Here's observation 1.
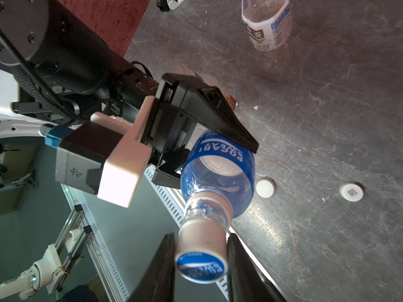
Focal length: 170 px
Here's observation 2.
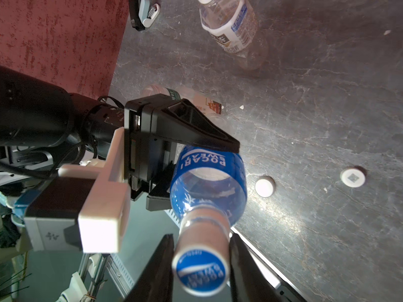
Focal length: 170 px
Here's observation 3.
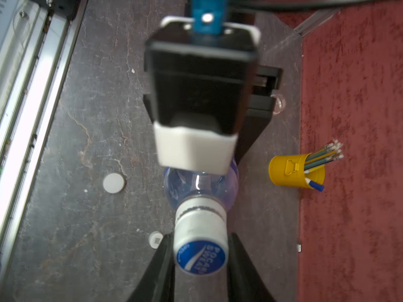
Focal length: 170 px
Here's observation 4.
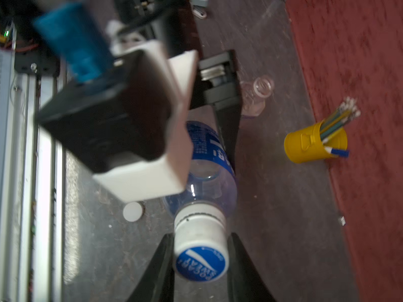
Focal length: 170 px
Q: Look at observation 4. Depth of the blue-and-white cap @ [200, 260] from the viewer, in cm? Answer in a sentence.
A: The camera is separated from the blue-and-white cap @ [200, 260] by 8.2 cm.
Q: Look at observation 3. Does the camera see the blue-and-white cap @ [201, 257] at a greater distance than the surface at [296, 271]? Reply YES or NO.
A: NO.
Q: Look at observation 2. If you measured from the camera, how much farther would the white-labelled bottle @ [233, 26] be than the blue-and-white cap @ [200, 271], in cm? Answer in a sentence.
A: Compared with the blue-and-white cap @ [200, 271], the white-labelled bottle @ [233, 26] is farther from the lens by 14.0 cm.
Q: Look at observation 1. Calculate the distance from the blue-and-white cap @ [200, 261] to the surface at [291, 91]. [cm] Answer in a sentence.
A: The 3D distance between the blue-and-white cap @ [200, 261] and the surface at [291, 91] comes to 37.4 cm.
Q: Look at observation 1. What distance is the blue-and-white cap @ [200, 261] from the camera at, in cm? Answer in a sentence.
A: The blue-and-white cap @ [200, 261] lies at roughly 8.0 cm from the camera.
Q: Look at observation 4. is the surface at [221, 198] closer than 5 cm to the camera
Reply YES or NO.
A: NO.
